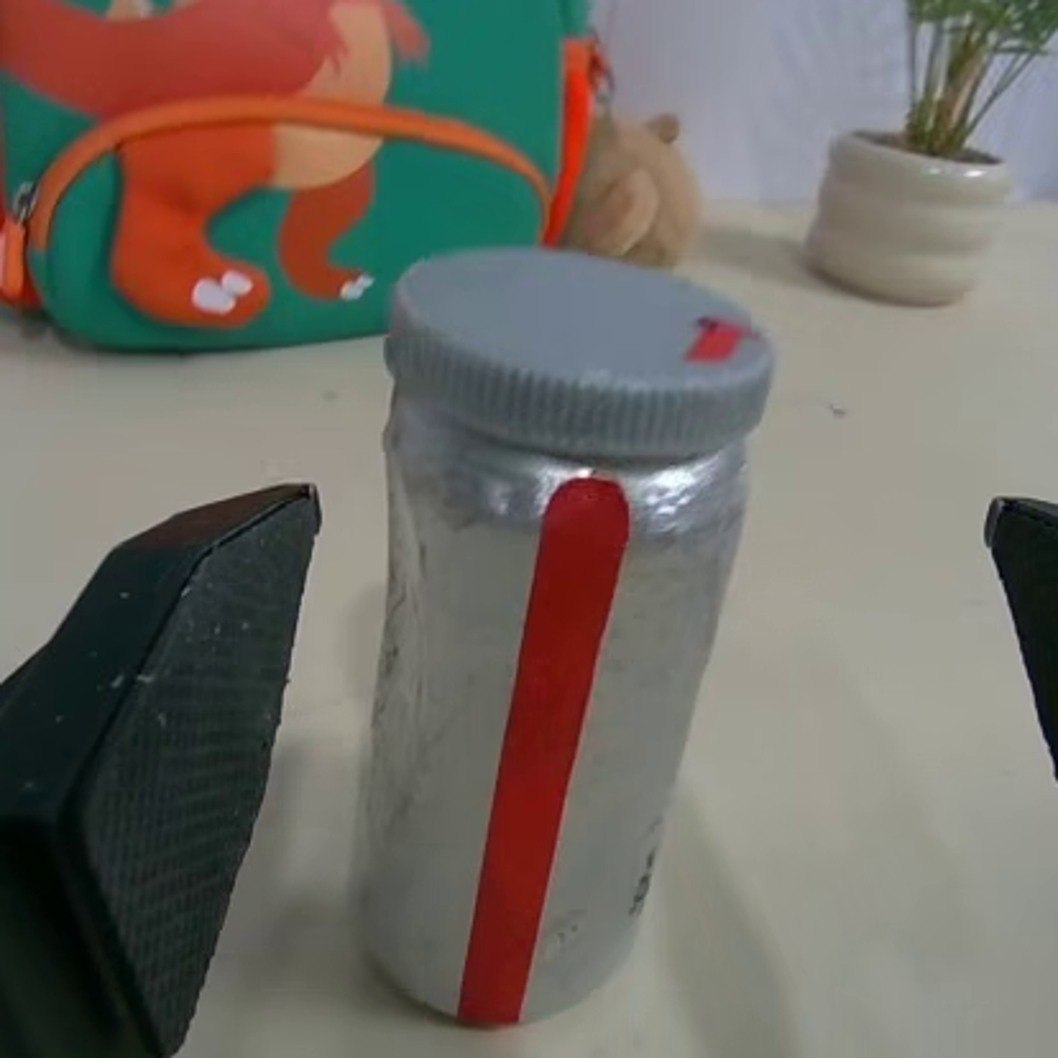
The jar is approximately 1.7 in in width.
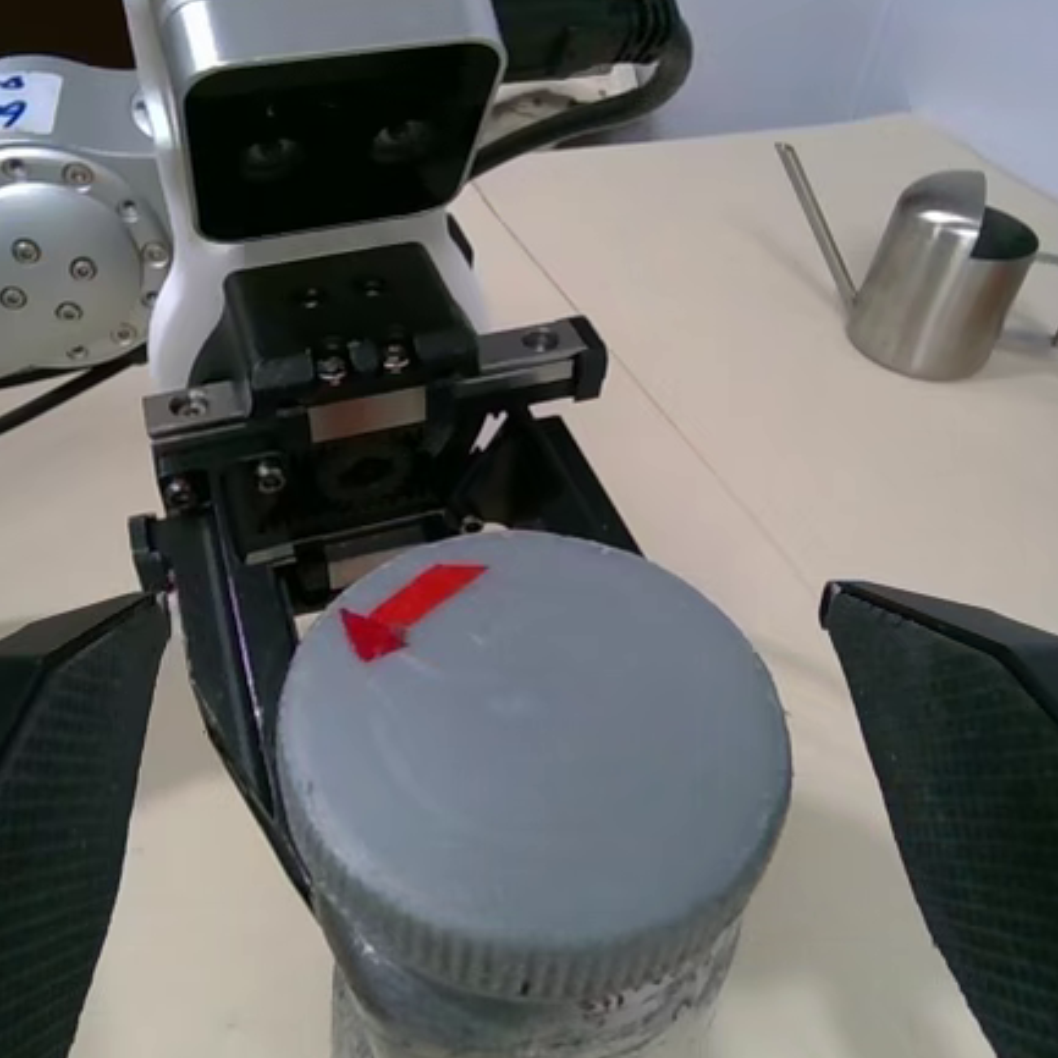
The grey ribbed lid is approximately 1.8 in in width.
